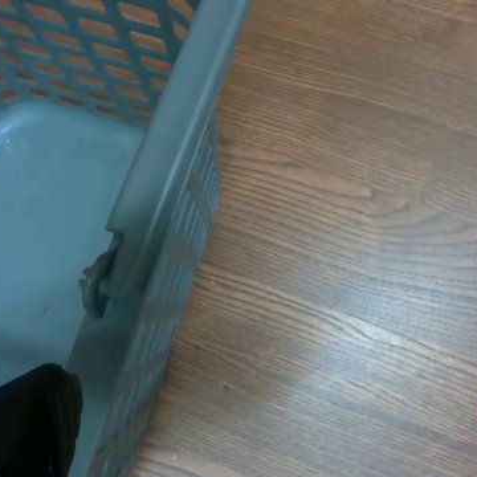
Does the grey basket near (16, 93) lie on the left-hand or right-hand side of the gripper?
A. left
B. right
A. left

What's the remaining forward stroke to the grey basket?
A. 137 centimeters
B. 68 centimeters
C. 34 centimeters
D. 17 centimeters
C. 34 centimeters

